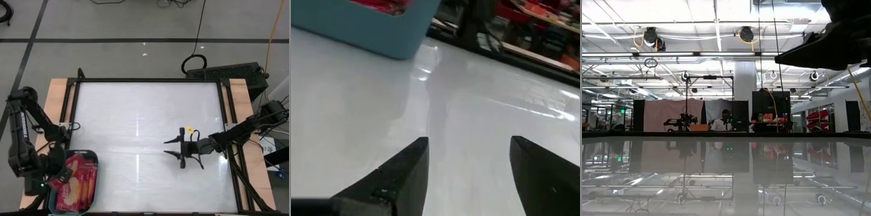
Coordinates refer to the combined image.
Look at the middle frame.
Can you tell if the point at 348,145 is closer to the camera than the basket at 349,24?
yes
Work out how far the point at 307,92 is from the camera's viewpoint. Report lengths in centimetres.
around 29.7 centimetres
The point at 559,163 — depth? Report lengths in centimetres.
around 7.6 centimetres
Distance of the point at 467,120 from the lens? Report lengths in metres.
around 0.354 metres
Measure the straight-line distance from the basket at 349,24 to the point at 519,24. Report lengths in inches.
around 112.2 inches
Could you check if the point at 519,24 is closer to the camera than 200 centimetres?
no
